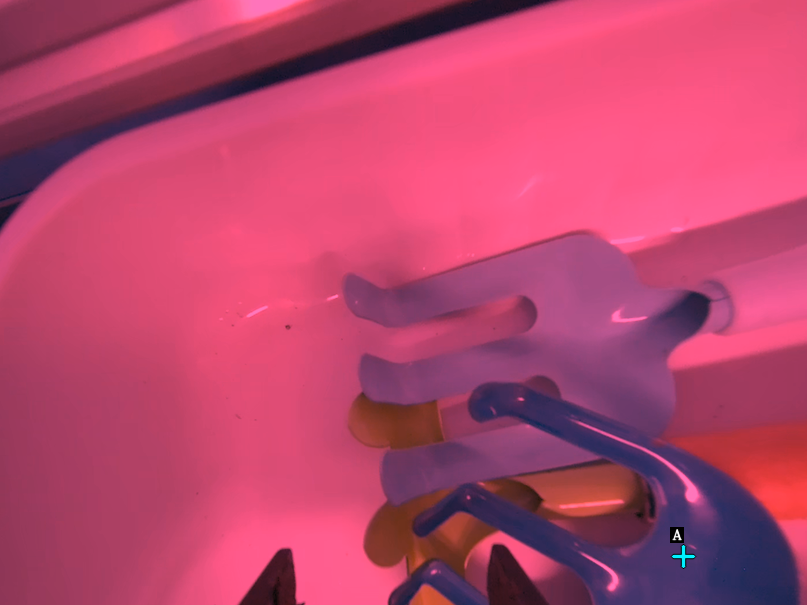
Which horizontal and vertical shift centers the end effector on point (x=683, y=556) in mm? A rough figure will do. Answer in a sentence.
Pointing the fingers straight at point (x=683, y=556) calls for a shift of 70 mm to the right and 2 mm down.

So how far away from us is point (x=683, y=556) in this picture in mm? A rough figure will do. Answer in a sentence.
Looking through the camera, point (x=683, y=556) is about 94 mm away.

